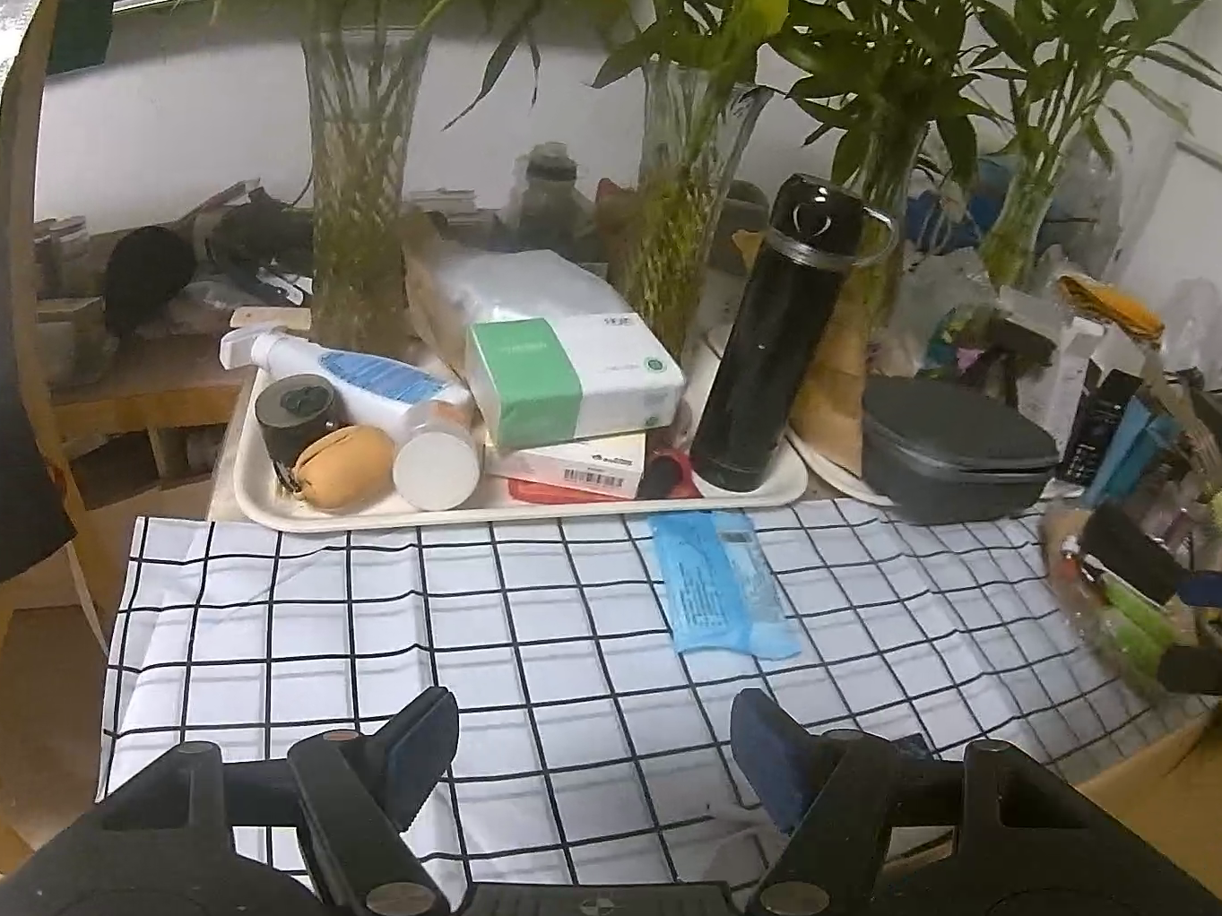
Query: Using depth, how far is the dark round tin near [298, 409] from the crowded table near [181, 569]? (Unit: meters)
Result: 0.134
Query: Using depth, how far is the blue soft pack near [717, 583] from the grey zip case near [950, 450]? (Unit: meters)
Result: 0.240
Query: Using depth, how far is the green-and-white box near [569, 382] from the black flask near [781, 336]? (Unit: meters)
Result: 0.149
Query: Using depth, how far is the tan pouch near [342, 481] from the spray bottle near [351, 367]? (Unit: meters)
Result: 0.118
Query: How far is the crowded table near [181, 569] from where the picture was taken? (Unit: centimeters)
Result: 35.1
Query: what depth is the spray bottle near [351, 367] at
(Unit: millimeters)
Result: 460
